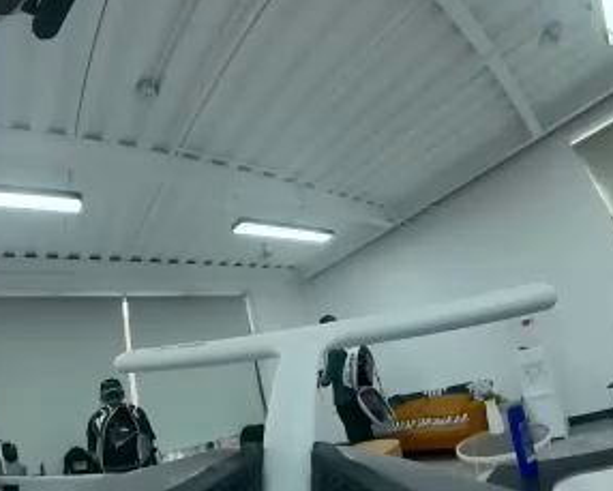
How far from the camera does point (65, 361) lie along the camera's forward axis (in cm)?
296.9

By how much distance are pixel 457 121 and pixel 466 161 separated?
76.0 centimetres

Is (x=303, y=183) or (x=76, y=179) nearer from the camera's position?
(x=76, y=179)

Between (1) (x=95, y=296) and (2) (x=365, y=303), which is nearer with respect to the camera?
(1) (x=95, y=296)

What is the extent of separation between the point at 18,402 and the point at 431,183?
5.323 meters

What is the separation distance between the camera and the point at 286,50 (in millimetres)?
1855

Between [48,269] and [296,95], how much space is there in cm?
330.7

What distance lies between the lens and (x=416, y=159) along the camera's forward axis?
329.2 cm

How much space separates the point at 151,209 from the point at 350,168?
1985mm

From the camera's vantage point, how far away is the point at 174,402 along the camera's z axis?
3560mm

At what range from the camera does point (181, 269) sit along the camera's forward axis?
4.225 m

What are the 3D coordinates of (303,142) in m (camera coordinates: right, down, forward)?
(-0.022, -0.864, 2.682)

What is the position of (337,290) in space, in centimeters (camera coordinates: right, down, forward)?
(47.7, 68.0, 485.9)

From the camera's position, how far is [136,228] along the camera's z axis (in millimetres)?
3148

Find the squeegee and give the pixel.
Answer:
[303,382]

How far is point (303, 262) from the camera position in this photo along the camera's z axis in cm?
535.9

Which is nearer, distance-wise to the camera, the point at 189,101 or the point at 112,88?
the point at 112,88

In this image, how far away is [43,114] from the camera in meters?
1.672
